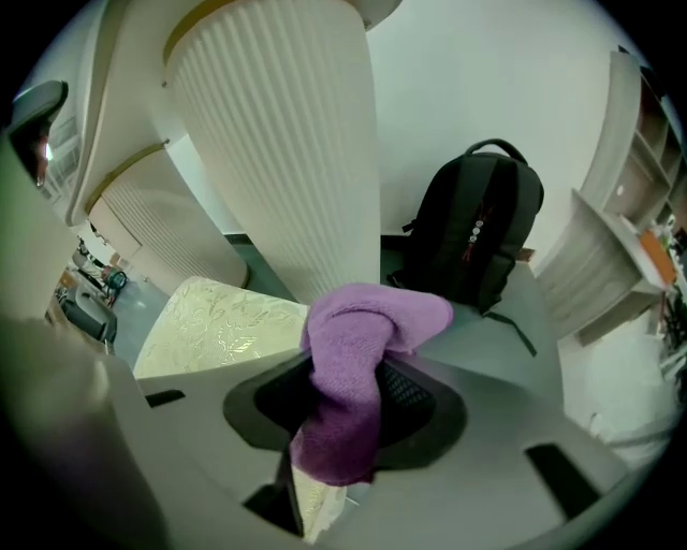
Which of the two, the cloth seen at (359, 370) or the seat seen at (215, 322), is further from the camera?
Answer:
The seat
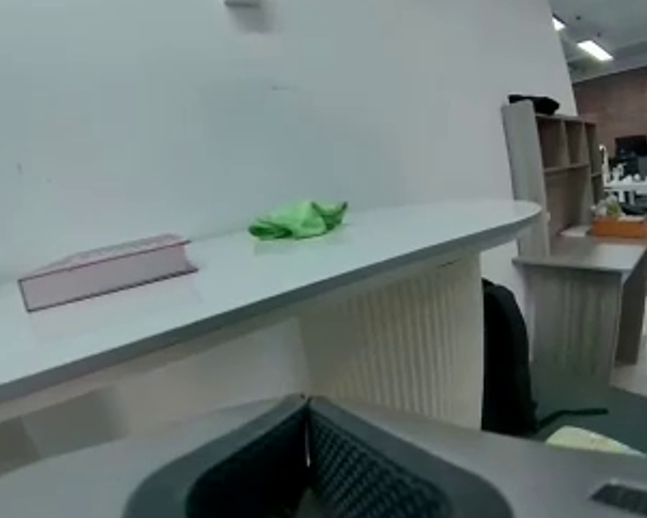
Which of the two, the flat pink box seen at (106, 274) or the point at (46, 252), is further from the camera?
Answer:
The point at (46, 252)
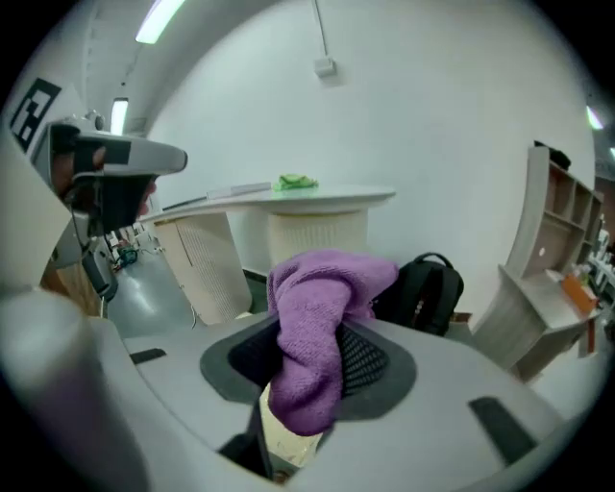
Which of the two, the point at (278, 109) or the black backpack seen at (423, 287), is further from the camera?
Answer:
The point at (278, 109)
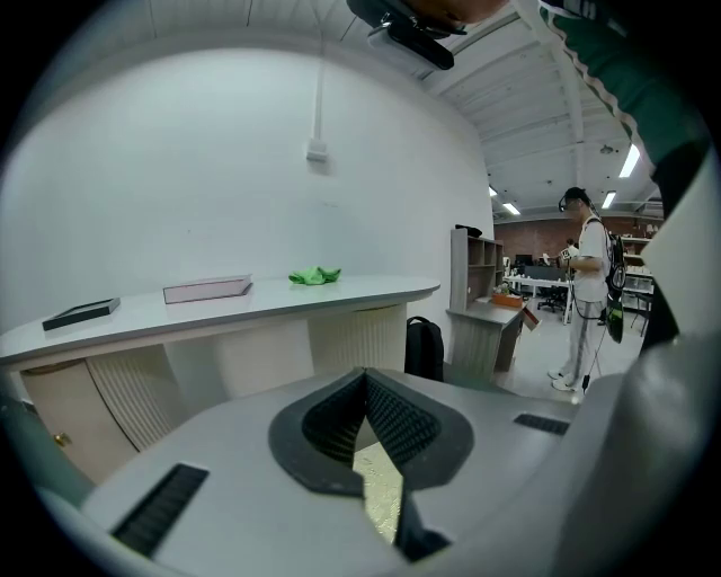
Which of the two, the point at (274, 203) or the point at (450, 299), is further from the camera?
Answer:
The point at (450, 299)
